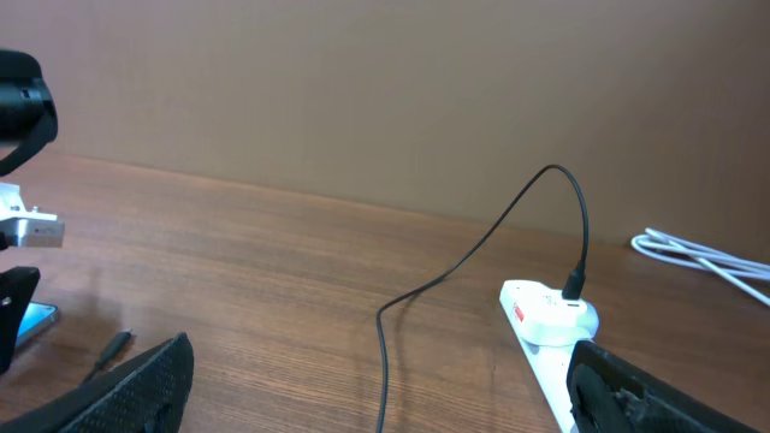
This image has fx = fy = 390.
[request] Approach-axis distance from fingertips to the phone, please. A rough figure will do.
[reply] In the gripper's forward direction, the gap from the tips to the phone measures 191 millimetres.
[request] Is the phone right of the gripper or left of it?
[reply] For alignment with the phone, the direction of travel is left.
